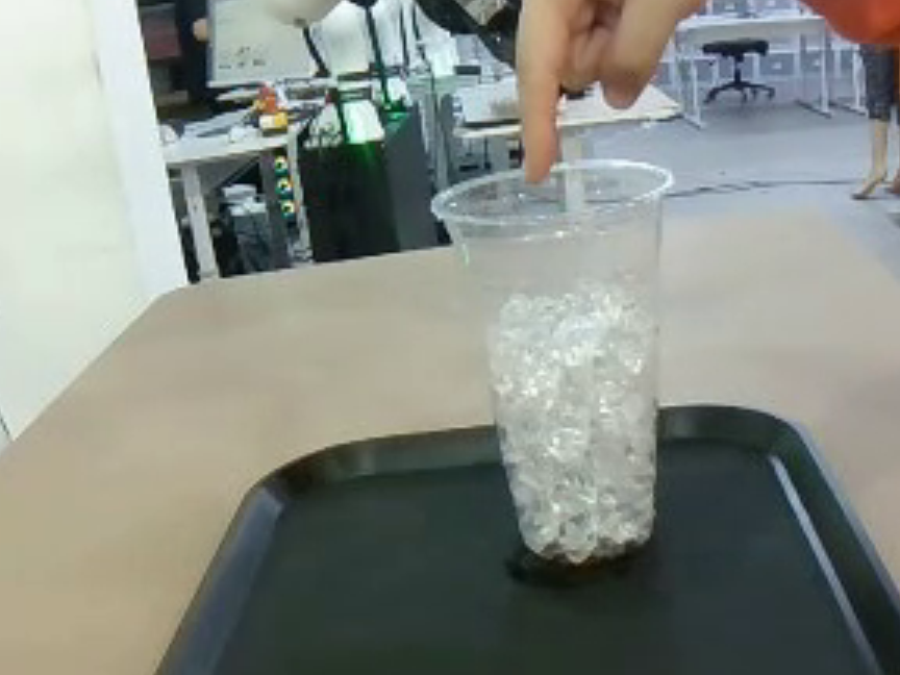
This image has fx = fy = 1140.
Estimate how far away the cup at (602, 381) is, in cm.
43.5
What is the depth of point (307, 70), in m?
3.707
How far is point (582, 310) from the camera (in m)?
0.403
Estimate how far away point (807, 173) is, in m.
4.814
